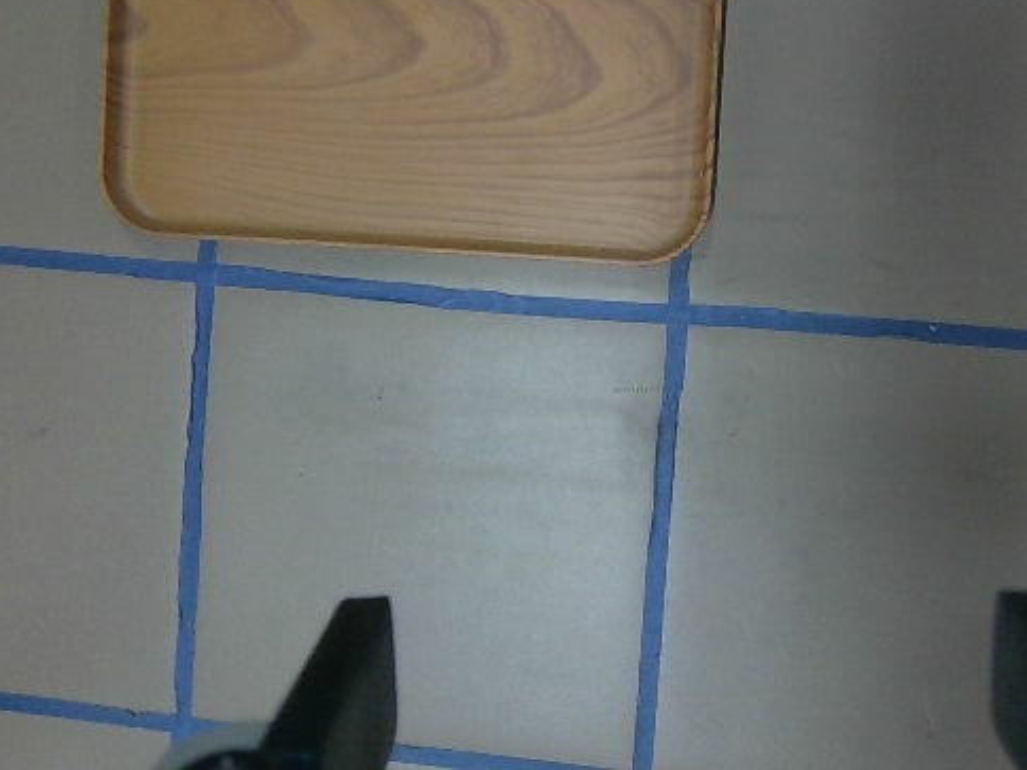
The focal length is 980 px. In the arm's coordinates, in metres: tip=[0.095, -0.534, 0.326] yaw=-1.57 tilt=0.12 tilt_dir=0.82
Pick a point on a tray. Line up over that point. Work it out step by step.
Tray: at (414, 22)
Going straight down, the gripper lands at: (694, 364)
Error right in the picture ≈ -0.136 m
Error up in the picture ≈ 0.171 m
Picture right, in the arm's axes = (cos(yaw), sin(yaw)) = (cos(-1.57), sin(-1.57)) = (0.001, -1.000)
Picture up, in the arm's axes = (-sin(yaw), cos(yaw)) = (1.000, 0.001)
Move = error right × picture right + error up × picture up = -0.136 × (0.001, -1.000) + 0.171 × (1.000, 0.001) = (0.171, 0.136) m
Target = tip + move = (0.095, -0.534) + (0.171, 0.136) = (0.266, -0.398) m
Length of the move = √(0.171² + 0.136²) = 0.218 m
Lined up before the move (within 0.02 m)? 0.218 ≥ 0.02, so no
